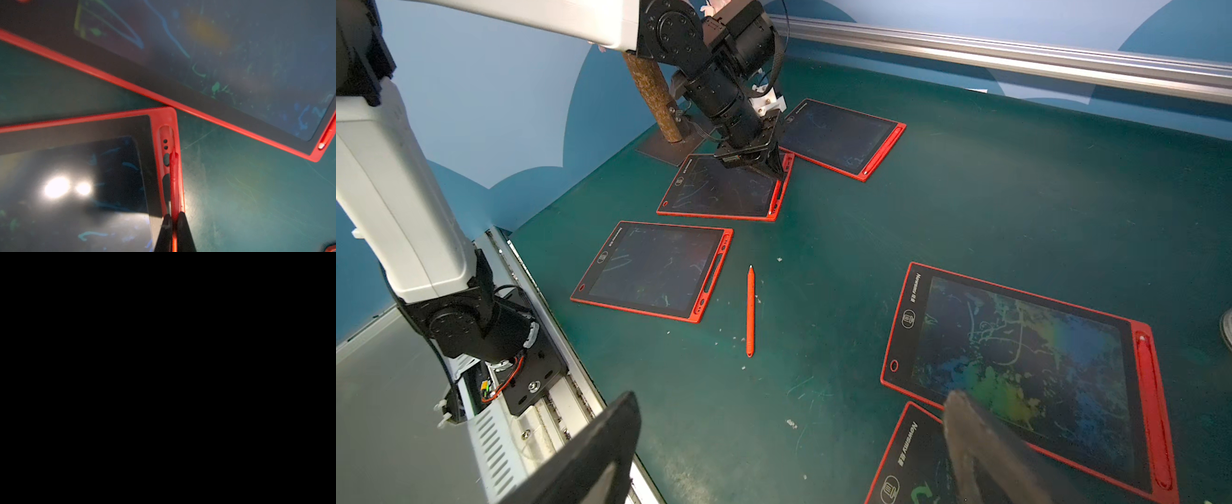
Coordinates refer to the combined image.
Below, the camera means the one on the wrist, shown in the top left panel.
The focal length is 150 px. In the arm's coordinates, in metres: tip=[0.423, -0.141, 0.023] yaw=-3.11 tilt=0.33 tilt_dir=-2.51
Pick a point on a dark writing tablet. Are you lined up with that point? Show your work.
Dark writing tablet: pixel (58, 125)
Where the gripper would land: (171, 209)
Offset right in the picture ~ -0.056 m
Offset up in the picture ~ 0.059 m
Picture right, in the arm's axes = (cos(yaw), sin(yaw)) = (cos(-3.11), sin(-3.11)) = (-1.000, -0.032)
Picture up, in the arm's axes = (-sin(yaw), cos(yaw)) = (0.032, -1.000)
Move = offset right * picture right + offset up * picture up = -0.056 * (-1.000, -0.032) + 0.059 * (0.032, -1.000) = (0.058, -0.057) m
New position = tip + move = (0.423, -0.141) + (0.058, -0.057) = (0.481, -0.198) m
Length of the move = sqrt(0.058**2 + (-0.057)**2) = 0.081 m
Lined up (within 0.02 m)? 0.081 >= 0.02, so no
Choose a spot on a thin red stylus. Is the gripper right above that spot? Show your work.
Thin red stylus: pixel (173, 172)
Where the gripper would land: (171, 209)
Offset right in the picture ~ -0.002 m
Offset up in the picture ~ 0.033 m
Picture right, in the arm's axes = (cos(yaw), sin(yaw)) = (cos(-3.11), sin(-3.11)) = (-1.000, -0.032)
Picture up, in the arm's axes = (-sin(yaw), cos(yaw)) = (0.032, -1.000)
Move = offset right * picture right + offset up * picture up = -0.002 * (-1.000, -0.032) + 0.033 * (0.032, -1.000) = (0.003, -0.033) m
New position = tip + move = (0.423, -0.141) + (0.003, -0.033) = (0.426, -0.174) m
Length of the move = sqrt(0.003**2 + (-0.033)**2) = 0.033 m
Lined up (within 0.02 m)? 0.033 >= 0.02, so no
